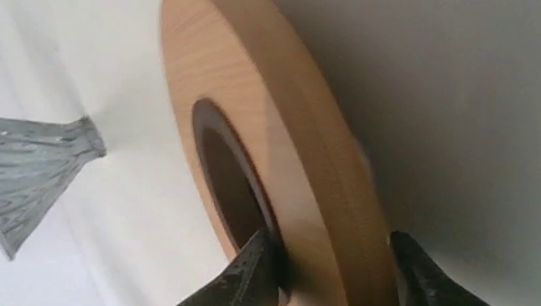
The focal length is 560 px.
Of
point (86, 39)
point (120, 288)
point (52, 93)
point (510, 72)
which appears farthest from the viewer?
point (120, 288)

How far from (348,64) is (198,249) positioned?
0.21m

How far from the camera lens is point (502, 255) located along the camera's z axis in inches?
4.61

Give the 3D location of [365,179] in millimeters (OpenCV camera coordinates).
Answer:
(19, 5, 109)

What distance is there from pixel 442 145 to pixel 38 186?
0.35m

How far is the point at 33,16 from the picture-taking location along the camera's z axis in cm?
41.2

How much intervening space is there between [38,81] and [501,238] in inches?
18.64

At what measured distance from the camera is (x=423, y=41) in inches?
4.40

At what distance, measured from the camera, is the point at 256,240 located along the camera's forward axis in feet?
0.43

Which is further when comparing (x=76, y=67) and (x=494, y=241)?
(x=76, y=67)

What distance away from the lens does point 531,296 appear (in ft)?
0.38

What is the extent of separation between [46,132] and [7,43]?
0.666 ft

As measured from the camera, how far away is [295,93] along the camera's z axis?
0.356ft

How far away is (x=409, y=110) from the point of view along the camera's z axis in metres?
0.12

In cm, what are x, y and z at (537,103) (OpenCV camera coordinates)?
(4.7, -0.9, 9.5)

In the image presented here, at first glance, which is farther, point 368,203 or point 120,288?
point 120,288

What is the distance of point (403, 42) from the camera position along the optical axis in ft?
0.38
